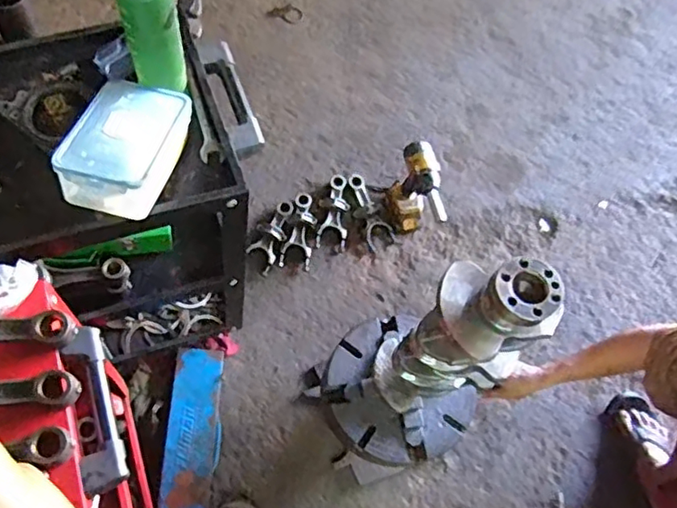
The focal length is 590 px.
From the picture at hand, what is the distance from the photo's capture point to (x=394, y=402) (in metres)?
1.06

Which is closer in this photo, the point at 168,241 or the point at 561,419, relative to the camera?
the point at 168,241

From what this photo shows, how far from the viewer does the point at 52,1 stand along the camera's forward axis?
175.0 centimetres

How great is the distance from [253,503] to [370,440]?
31.7 centimetres

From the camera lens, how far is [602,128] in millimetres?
1807

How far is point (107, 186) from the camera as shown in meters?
0.69

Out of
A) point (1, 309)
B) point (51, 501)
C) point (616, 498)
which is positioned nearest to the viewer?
point (51, 501)

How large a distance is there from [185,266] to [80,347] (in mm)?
396

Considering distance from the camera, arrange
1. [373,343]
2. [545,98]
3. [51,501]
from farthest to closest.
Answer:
[545,98], [373,343], [51,501]

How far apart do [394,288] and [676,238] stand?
76.5 cm

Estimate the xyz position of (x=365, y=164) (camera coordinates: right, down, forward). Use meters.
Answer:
(0.056, -0.229, 1.637)

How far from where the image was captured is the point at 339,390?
1.18 meters

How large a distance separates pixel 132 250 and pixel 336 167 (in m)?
0.72

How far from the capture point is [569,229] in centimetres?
167.7

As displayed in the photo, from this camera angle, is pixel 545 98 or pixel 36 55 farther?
pixel 545 98

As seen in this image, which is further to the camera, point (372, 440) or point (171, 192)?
point (372, 440)

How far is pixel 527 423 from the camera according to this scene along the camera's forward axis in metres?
1.44

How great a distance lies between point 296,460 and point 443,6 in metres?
1.39

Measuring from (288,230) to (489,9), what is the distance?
0.94 metres

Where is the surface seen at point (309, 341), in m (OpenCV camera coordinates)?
(-0.080, 0.222, 1.440)

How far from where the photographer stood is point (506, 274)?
725mm

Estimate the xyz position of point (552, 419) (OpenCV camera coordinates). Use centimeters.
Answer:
(49.6, 40.4, 145.7)

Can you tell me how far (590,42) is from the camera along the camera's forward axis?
1.91m
